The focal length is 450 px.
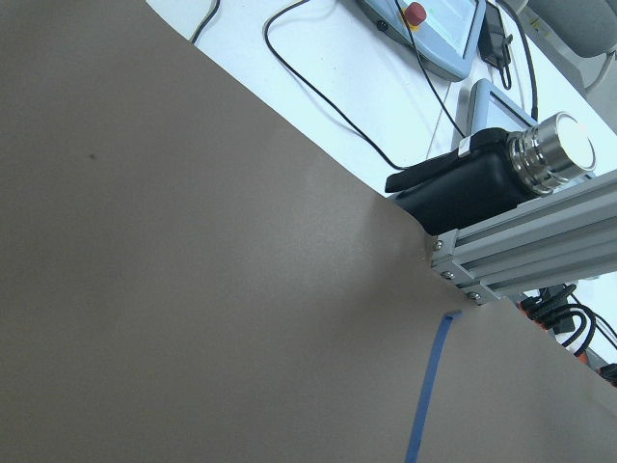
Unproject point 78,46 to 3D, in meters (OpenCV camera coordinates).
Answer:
(-0.141, -0.115, 0.273)

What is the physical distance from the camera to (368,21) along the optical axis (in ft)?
2.045

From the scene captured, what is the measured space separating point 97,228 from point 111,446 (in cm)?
11.3

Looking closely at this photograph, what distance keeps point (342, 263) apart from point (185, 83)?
6.60 inches

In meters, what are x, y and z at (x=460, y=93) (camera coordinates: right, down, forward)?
(0.234, -0.218, 0.693)

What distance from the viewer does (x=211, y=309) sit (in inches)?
10.55

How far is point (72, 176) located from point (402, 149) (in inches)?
16.65

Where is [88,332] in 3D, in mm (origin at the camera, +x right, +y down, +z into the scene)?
(-113, 50, 230)

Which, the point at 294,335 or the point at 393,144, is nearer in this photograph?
the point at 294,335

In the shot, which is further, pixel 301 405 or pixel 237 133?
pixel 237 133

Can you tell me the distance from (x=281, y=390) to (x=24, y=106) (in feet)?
0.719

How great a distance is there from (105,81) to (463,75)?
541 millimetres

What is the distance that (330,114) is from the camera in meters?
0.529

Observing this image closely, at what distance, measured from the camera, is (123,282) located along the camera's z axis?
24.6 centimetres

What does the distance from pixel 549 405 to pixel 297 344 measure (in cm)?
27.1

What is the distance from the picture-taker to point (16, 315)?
0.215 m

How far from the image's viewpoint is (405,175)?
1.359 ft

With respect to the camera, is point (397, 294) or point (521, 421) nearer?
point (397, 294)

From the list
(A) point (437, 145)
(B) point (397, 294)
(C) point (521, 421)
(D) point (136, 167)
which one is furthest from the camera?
(A) point (437, 145)

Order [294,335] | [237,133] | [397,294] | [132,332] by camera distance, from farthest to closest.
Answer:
[397,294], [237,133], [294,335], [132,332]

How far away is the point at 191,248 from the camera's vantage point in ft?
0.895

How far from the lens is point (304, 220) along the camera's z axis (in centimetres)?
32.4

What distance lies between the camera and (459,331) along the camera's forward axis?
374mm
